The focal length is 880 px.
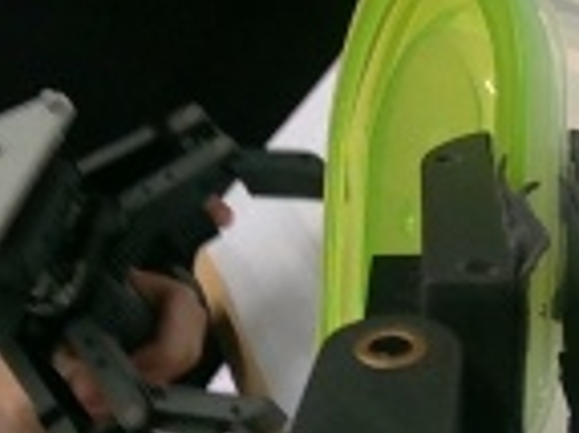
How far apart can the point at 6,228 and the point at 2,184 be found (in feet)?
0.05

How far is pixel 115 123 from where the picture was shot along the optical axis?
131.0cm

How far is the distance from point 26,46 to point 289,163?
3.164ft

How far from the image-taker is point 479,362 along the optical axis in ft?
0.25

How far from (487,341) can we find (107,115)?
4.143 ft

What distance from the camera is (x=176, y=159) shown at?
1.214 feet

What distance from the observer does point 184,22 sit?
4.157 ft

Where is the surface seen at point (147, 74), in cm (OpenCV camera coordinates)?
(-19.3, -20.2, 128.9)

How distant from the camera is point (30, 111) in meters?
0.33

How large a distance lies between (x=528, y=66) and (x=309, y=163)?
0.24 metres

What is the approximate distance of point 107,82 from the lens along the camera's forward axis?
1.28 metres

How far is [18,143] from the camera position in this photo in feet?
1.07

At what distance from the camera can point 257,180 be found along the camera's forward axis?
1.171 feet

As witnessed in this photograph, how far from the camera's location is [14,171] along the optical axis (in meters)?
0.32

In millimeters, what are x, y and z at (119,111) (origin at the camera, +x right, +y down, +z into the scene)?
(-232, -151, 1302)

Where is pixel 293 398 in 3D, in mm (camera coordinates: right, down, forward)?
(4, 80, 403)

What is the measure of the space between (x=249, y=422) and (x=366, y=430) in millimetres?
243
